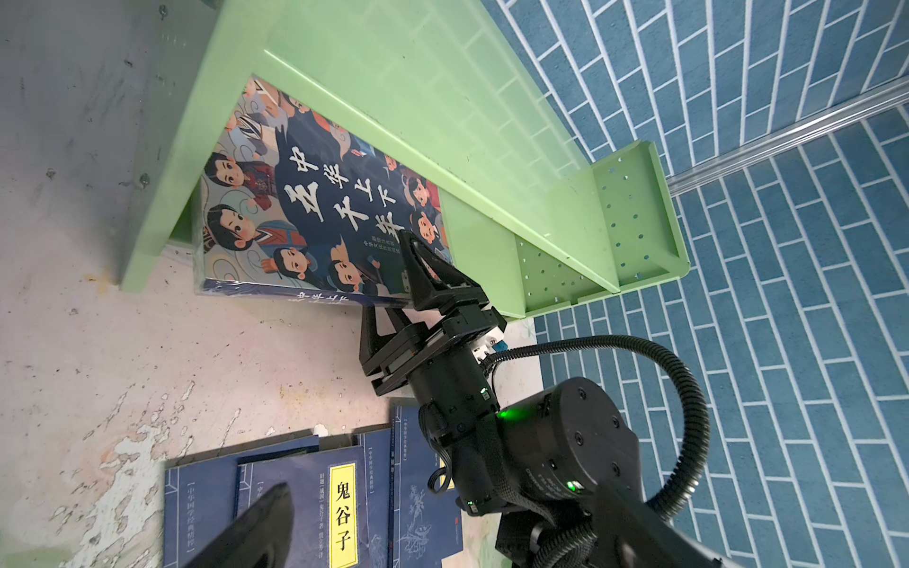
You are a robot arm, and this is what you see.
Of the navy book @ (200, 486) and the cover @ (307, 202), which would the gripper's fingertips have to travel a shorter distance to reach?
[A] the navy book
[B] the cover
[B] the cover

To bring the yellow label @ (342, 474) over to the cover @ (307, 202), does the robot need to move it down or up in the image?
[A] up
[B] down
[A] up

Gripper to the right of the yellow label @ (342, 474)?
[A] No
[B] Yes
[B] Yes

From where the camera sits, is the yellow label @ (342, 474) closer or farther than the cover @ (307, 202)?
[A] closer
[B] farther
[B] farther

